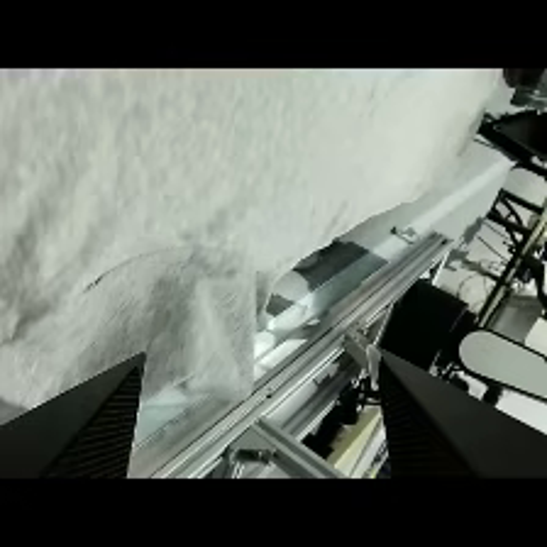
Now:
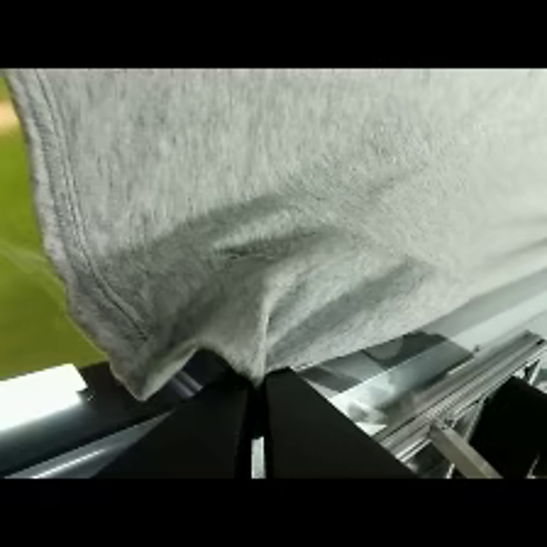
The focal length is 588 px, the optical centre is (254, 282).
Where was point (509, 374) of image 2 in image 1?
[415, 277]
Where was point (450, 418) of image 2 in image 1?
[362, 327]
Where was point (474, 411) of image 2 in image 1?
[385, 315]
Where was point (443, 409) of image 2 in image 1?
[355, 318]
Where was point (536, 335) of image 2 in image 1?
[440, 235]
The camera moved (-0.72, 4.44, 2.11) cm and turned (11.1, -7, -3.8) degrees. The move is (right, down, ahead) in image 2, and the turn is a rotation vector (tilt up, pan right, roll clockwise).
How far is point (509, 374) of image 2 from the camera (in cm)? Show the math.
Match in image 1: (415, 277)
Lens distortion: small
Corrected for the turn = (415, 277) rotated by (-11.1, 7, 3.8) degrees = (496, 409)
Parallax in y = 409 − 374 = 35 px
Pixels from centre = 409 − 282 = 127 px
Depth = (focal length × move down − pixels from centre × move ahead) ÷ parallax = (588 × 4.44 − 127 × 2.11) ÷ 35 = (2610.72 − 267.97) ÷ 35 = 2342.75 ÷ 35 = 66.9 cm
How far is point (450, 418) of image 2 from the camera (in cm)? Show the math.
Match in image 1: (362, 327)
Lens distortion: small
Corrected for the turn = (362, 327) rotated by (-11.1, 7, 3.8) degrees = (437, 458)
Parallax in y = 458 − 418 = 40 px
Pixels from centre = 458 − 282 = 176 px
Depth = (focal length × move down − pixels from centre × move ahead) ÷ parallax = (588 × 4.44 − 176 × 2.11) ÷ 40 = (2610.72 − 371.36) ÷ 40 = 2239.36 ÷ 40 = 56.0 cm
